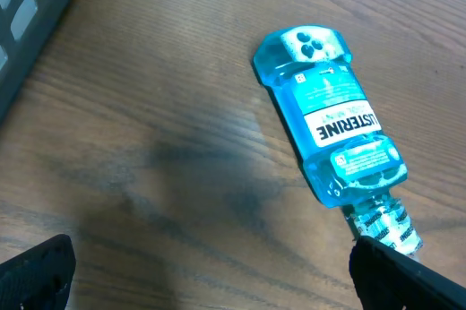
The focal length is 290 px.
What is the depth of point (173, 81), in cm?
21.9
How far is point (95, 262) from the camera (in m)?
0.168
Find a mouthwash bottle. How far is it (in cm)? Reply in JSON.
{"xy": [354, 166], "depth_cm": 18.6}
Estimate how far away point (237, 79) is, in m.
0.233
